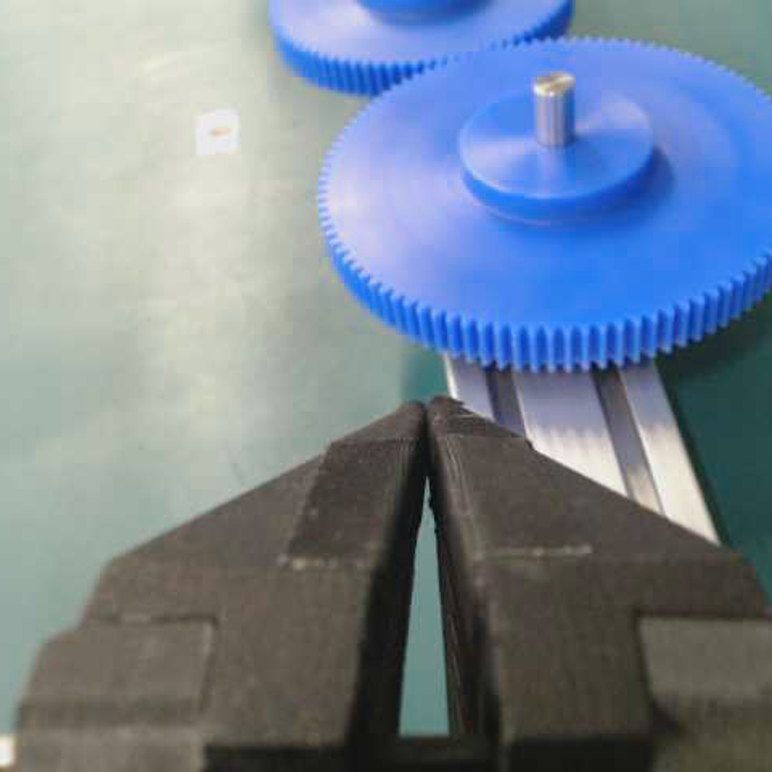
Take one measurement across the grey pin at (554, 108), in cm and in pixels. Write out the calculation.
Actual size ≈ 2.2 cm
Opposite edges: (554, 73), (554, 148)
Apparent size = 148 - 73 = 75 px
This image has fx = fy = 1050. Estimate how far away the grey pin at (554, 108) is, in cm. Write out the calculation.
Distance = focal length × actual size / apparent size = 1050 × 2.2 / 75 = 30.8 cm
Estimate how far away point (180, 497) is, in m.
0.321
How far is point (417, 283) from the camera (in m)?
0.298
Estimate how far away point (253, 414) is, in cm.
34.2
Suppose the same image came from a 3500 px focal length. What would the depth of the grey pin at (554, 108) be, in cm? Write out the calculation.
Distance = focal length × actual size / apparent size = 3500 × 2.2 / 75 = 102.7 cm
